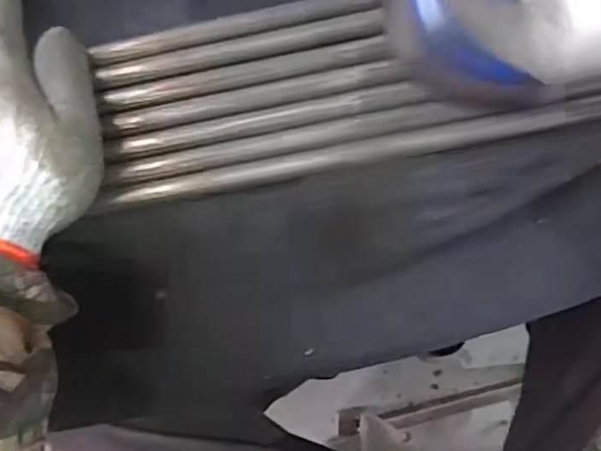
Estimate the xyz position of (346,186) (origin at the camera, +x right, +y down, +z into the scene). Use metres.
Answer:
(0.026, -0.022, 0.323)

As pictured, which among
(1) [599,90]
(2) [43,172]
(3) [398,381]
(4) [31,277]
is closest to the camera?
(4) [31,277]

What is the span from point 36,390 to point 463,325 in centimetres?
21.4

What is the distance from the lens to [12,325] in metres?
0.255

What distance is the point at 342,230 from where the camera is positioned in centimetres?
32.4

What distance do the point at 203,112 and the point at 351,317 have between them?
0.474ft

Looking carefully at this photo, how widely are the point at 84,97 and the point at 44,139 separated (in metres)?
0.036

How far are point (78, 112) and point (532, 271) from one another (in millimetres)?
254

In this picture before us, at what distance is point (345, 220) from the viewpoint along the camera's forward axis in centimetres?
32.4

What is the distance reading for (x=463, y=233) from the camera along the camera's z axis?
1.043ft

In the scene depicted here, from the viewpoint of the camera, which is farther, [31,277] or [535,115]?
[535,115]

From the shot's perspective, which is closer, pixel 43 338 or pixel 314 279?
pixel 43 338

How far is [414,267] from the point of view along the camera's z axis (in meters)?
0.317

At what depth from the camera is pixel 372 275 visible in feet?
1.052

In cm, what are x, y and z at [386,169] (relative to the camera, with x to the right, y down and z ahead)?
(4.9, -3.2, 32.1)

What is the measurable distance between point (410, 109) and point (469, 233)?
0.250ft

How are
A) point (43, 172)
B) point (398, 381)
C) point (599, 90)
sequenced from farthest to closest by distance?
point (398, 381) → point (599, 90) → point (43, 172)

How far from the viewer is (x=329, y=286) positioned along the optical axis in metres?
0.324

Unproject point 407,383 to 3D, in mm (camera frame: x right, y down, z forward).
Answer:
(187, 276, 1003)

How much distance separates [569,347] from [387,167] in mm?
226

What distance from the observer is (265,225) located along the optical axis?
32.6 cm

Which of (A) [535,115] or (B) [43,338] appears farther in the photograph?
(A) [535,115]

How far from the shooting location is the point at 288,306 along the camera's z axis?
325mm
